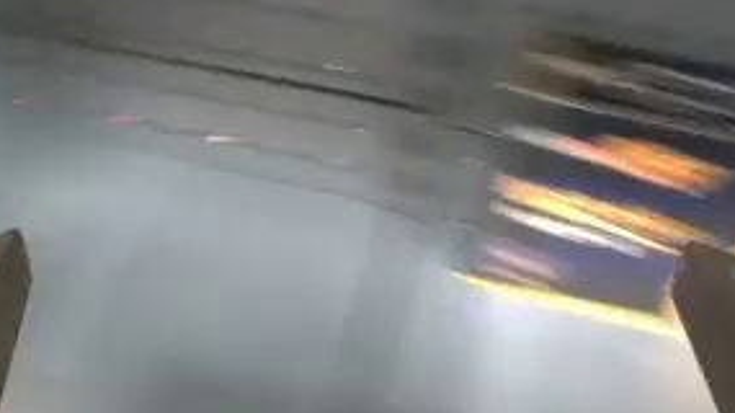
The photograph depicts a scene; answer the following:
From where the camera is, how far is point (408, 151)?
0.407 metres

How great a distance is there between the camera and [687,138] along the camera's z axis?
342 mm

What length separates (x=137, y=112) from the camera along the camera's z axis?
411 mm

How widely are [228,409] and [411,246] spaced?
127 mm

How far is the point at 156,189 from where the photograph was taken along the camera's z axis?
420 mm

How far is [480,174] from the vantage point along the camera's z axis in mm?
375

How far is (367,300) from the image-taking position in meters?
0.390

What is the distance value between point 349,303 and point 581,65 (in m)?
0.142

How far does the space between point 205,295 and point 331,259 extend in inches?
2.49

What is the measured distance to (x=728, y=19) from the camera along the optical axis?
344 millimetres

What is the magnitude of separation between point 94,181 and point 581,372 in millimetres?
253

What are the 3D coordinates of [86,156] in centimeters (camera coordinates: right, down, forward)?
(-14.5, -2.6, 42.9)

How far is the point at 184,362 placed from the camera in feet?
1.166

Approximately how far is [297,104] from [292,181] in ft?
0.153

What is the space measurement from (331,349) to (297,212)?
81mm

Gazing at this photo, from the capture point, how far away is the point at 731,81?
36.1 centimetres

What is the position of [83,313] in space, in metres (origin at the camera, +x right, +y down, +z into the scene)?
(-0.128, 0.048, 0.369)

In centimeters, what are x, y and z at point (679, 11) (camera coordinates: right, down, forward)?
(11.9, -7.4, 34.4)
